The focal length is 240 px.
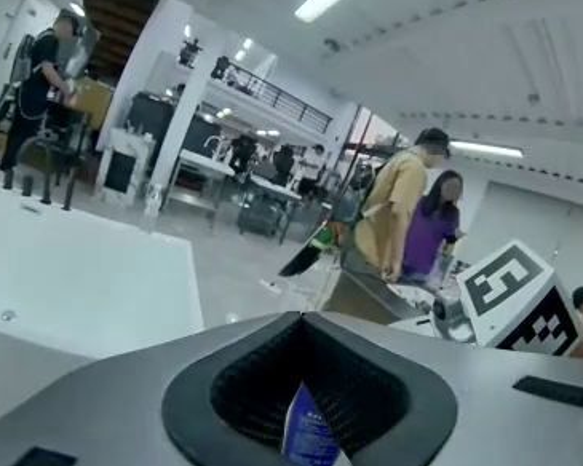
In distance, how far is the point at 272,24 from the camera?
2.467 meters

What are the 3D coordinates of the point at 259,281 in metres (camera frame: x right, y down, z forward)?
(-0.296, 0.458, 2.259)

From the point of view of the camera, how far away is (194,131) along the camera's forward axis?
282.2cm

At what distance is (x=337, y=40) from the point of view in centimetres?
238.4

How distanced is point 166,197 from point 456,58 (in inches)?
142.73

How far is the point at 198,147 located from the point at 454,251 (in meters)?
5.192

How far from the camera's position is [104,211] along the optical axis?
81.19 inches

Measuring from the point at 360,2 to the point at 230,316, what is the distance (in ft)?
9.597

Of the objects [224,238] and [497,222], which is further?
[497,222]

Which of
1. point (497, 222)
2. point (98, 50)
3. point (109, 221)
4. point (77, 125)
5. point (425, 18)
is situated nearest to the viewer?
point (109, 221)

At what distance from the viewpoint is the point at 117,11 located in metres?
2.181

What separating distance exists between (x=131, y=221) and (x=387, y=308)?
2.390 metres

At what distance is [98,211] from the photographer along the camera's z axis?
6.565 ft

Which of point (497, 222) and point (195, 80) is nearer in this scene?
point (195, 80)

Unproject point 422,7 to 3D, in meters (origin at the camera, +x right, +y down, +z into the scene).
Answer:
(1.137, -1.884, 1.363)

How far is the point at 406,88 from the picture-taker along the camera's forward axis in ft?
9.414

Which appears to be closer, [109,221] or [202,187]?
[109,221]

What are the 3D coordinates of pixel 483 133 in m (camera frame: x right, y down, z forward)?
(2.798, -1.357, 2.756)

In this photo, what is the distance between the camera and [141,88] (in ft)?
9.826

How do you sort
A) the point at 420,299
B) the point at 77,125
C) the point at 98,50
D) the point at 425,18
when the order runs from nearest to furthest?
the point at 420,299, the point at 425,18, the point at 77,125, the point at 98,50

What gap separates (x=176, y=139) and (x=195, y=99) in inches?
21.88

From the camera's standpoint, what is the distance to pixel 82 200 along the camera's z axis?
79.50 inches

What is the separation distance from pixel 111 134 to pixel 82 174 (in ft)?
2.832
